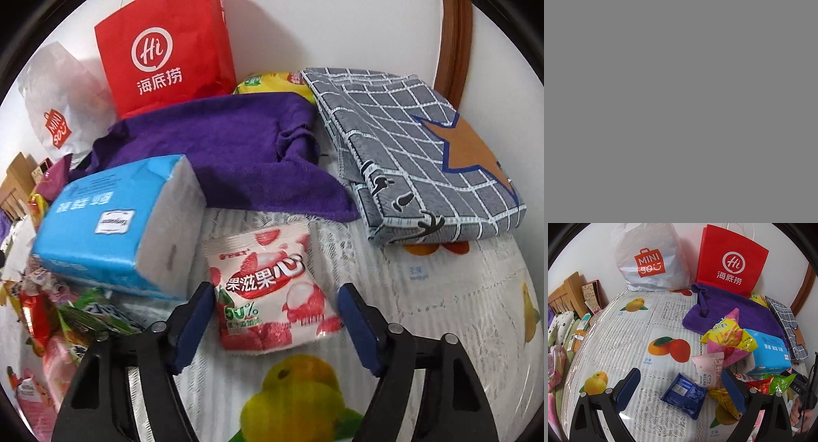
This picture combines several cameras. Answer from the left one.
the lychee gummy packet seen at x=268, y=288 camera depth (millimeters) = 105
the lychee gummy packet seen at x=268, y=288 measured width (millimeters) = 54
